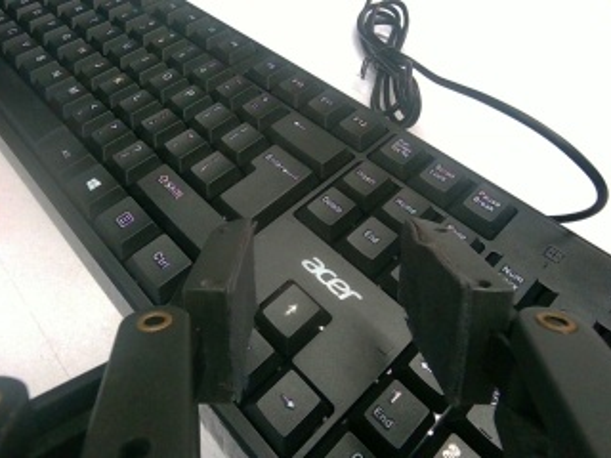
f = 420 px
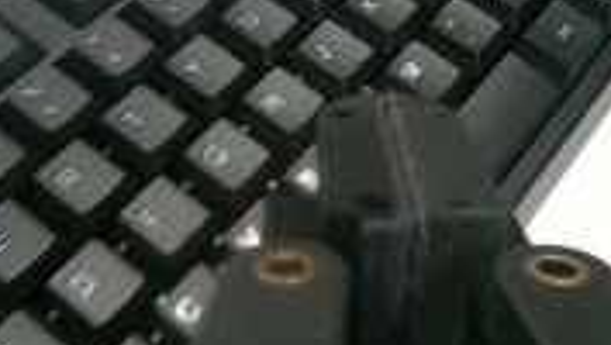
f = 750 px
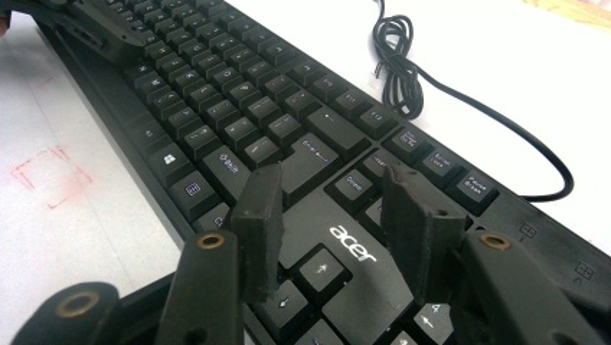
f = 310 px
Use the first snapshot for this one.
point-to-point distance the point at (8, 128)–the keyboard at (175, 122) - 3 inches.
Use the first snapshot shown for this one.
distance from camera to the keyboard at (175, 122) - 7 inches.
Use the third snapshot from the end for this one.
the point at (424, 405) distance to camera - 5 inches.
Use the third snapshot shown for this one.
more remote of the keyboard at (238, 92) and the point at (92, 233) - The keyboard at (238, 92).
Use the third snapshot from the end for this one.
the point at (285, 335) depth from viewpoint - 5 inches.
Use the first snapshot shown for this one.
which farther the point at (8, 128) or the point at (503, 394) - The point at (8, 128).
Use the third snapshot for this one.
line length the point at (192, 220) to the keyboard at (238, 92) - 3 inches.
